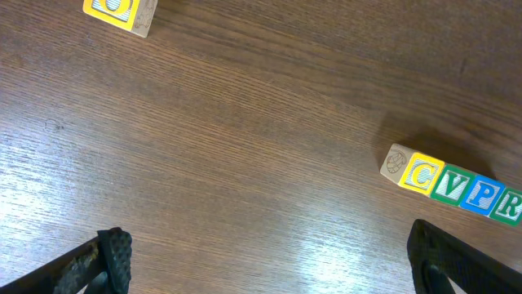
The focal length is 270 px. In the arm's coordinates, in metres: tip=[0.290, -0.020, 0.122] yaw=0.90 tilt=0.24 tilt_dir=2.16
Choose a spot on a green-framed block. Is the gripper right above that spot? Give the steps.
Green-framed block: at (455, 179)
Where the gripper would land: (248, 152)
Error right in the image ≈ 0.164 m
Error up in the image ≈ -0.017 m
Image right, in the arm's axes = (cos(yaw), sin(yaw)) = (cos(0.90), sin(0.90)) = (0.622, 0.783)
Image up, in the arm's axes = (-sin(yaw), cos(yaw)) = (-0.783, 0.622)
Move = error right × image right + error up × image up = 0.164 × (0.622, 0.783) + (-0.017) × (-0.783, 0.622) = (0.115, 0.118) m
Goal = tip + move = (0.290, -0.020) + (0.115, 0.118) = (0.405, 0.098) m
Length of the move = √(0.115² + 0.118²) = 0.165 m
Lined up (within 0.02 m)? 0.165 ≥ 0.02, so no
